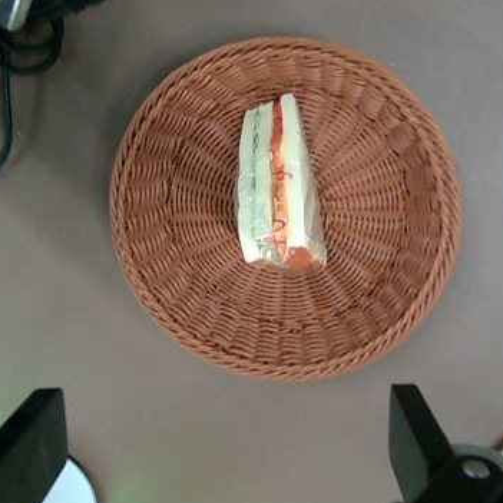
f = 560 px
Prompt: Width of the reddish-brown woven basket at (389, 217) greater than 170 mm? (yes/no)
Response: Yes.

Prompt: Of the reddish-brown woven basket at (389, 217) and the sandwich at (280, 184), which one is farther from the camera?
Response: The reddish-brown woven basket.

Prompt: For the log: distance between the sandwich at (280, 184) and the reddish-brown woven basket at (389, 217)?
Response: Around 126 mm.

